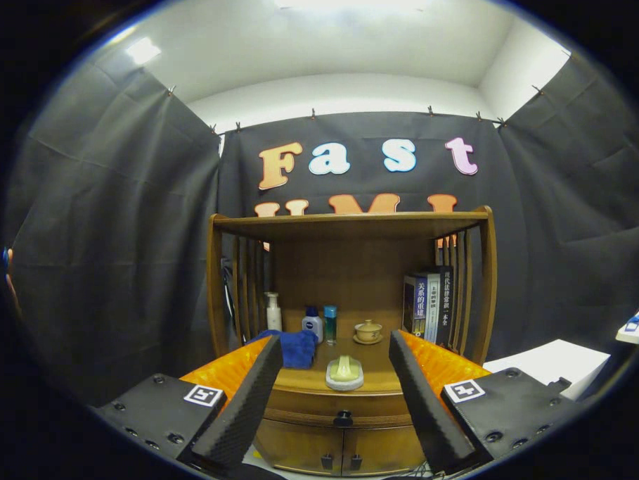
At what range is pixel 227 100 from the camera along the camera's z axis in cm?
195.5

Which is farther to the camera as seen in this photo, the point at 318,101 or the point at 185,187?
the point at 318,101

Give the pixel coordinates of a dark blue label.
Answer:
[310,324]

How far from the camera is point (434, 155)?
3.576ft

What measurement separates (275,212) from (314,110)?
98.2cm

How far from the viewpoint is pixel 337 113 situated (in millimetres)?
1282

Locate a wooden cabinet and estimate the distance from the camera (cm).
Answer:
(349, 348), 60.7 cm

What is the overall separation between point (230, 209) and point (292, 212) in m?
0.41

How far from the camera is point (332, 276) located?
2.420 ft

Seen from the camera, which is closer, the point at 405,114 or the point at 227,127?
the point at 405,114

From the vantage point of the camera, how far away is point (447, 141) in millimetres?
1080

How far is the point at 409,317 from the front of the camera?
56.2 cm

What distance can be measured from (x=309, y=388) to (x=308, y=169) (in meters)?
1.19

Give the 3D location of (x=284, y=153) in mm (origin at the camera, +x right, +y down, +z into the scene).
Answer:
(-226, -614, 1299)

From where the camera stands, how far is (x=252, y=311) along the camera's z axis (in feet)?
1.98

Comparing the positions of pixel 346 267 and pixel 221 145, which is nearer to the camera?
pixel 346 267

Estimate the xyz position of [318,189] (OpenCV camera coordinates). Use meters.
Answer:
(-0.006, -0.313, 1.205)

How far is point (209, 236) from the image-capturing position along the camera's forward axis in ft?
1.45

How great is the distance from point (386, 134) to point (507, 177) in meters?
0.81
